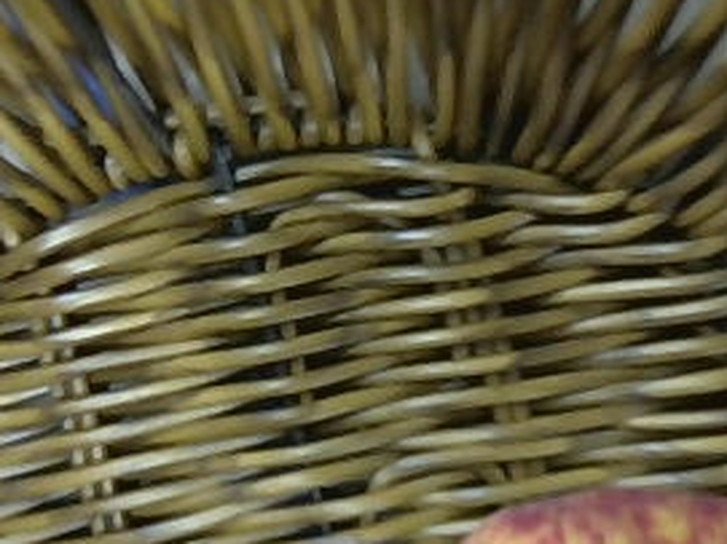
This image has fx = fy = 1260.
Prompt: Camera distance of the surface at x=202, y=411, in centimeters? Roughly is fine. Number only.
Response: 21

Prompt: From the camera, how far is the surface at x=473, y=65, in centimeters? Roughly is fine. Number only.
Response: 17

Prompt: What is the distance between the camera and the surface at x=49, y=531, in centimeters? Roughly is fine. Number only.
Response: 21

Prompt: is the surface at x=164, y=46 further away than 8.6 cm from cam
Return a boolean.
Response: True

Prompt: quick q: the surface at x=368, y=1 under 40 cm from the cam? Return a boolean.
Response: True

